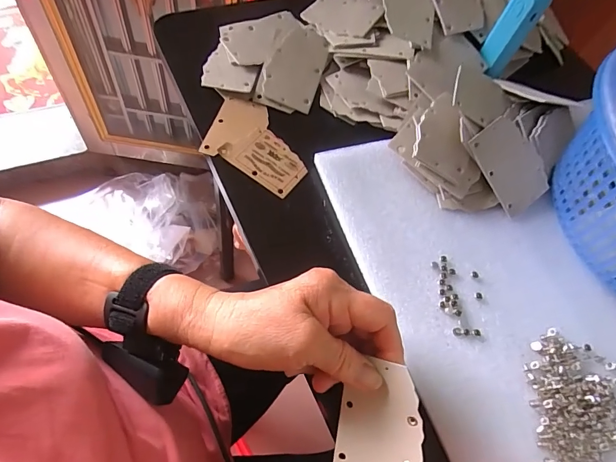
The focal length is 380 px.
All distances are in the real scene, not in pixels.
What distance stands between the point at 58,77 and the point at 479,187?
97.3cm

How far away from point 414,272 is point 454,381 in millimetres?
91

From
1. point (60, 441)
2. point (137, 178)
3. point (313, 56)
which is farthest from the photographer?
point (137, 178)

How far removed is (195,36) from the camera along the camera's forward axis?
0.490 meters

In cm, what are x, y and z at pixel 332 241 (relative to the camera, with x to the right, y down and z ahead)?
(2.1, 1.1, 34.3)

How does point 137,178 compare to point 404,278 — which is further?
point 137,178

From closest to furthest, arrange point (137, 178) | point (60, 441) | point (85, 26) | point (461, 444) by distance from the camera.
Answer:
point (60, 441) → point (461, 444) → point (85, 26) → point (137, 178)

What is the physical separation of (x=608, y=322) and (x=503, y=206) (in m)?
0.128

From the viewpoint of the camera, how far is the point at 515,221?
375 millimetres

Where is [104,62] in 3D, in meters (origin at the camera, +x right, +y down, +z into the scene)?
(-0.448, -0.364, 0.853)

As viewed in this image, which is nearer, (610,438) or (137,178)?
(610,438)

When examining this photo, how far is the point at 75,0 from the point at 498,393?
91.8cm

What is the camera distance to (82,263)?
10.68 inches

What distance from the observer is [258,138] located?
1.255ft

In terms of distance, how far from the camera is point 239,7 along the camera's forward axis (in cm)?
46.5

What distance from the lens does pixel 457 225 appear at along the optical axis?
1.198 feet

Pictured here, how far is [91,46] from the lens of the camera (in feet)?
2.693

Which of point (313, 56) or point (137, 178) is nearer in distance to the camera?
point (313, 56)

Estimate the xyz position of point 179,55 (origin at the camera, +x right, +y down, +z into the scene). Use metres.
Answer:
(-0.169, -0.225, 0.516)

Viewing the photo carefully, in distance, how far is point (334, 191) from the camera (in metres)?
0.355

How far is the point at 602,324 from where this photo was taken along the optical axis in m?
0.333

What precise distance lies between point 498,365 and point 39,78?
5.070ft

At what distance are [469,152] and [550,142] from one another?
9.4 centimetres
